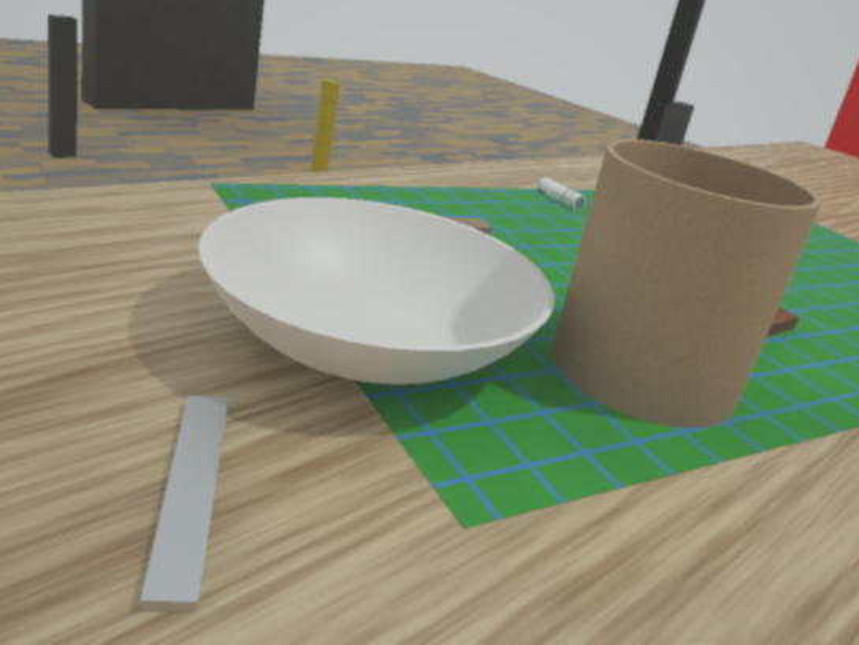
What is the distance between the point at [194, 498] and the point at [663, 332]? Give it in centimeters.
21.3
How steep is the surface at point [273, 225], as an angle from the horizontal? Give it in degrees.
57
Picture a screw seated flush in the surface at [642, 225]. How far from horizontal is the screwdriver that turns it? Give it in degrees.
0
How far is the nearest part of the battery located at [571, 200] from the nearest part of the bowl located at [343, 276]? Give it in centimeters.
24.8
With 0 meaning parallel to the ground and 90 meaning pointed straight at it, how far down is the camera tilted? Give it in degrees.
27
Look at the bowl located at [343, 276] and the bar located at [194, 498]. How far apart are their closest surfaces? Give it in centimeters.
2.8
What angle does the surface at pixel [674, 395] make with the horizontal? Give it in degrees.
89
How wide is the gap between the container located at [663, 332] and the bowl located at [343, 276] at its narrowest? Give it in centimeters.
1.3
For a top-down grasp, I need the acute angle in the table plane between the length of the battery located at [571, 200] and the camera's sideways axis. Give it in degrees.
56
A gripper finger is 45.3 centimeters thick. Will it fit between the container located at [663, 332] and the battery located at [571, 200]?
No.
